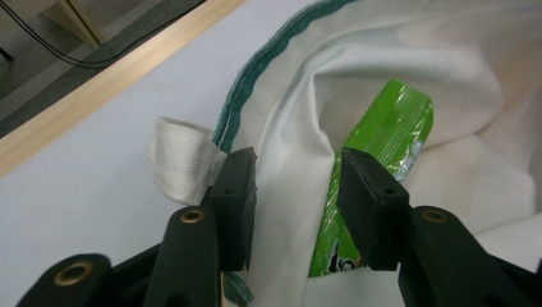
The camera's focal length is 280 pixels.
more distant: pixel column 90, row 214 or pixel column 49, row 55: pixel column 49, row 55
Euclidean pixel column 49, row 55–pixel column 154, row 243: 1.50 metres
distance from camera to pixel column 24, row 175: 0.27 metres
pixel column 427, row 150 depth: 0.24 metres
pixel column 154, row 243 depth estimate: 0.24 metres
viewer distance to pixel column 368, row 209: 0.08 metres
